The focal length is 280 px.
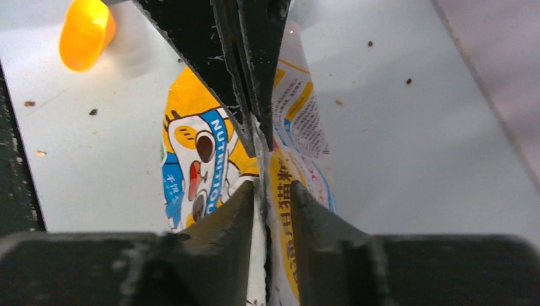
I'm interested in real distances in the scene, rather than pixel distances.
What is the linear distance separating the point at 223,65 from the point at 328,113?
1.161 feet

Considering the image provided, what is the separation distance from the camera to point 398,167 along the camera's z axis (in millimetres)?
429

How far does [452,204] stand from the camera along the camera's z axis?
0.428 meters

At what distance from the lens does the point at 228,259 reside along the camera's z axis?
0.237 ft

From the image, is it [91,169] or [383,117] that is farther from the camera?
[383,117]

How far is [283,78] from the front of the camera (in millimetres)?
218

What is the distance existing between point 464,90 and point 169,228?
0.532 m

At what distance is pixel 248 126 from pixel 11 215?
0.403m

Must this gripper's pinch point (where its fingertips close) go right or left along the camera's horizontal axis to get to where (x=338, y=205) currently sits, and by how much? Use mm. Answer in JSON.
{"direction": "right", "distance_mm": 98}

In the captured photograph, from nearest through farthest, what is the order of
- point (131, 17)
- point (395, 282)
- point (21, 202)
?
point (395, 282) < point (21, 202) < point (131, 17)

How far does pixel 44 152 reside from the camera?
37.1 centimetres

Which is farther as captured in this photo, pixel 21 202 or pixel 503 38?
pixel 503 38

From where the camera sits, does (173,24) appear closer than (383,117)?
Yes

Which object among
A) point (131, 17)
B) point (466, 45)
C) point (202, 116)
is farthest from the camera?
point (466, 45)

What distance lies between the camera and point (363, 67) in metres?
0.459

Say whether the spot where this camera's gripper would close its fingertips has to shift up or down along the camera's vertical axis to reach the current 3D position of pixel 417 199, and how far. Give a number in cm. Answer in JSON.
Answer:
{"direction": "down", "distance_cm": 5.3}

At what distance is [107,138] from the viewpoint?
15.13 inches

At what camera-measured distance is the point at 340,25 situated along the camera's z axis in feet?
1.542

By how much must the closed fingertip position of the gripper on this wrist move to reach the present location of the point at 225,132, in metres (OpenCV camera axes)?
(-0.034, -0.033, 0.052)

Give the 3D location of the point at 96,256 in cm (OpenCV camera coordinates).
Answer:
(-2.1, 1.2, 3.3)

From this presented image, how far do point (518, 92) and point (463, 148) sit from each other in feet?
0.405

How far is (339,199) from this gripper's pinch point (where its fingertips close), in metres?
0.281

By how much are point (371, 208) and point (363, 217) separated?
0.018 metres

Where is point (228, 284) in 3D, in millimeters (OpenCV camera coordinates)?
(-12, 34, 71)

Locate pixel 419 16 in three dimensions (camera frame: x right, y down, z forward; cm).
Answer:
(26.9, -25.1, 49.6)

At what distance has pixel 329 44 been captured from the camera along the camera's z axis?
1.509ft

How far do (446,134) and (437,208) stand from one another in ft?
0.411
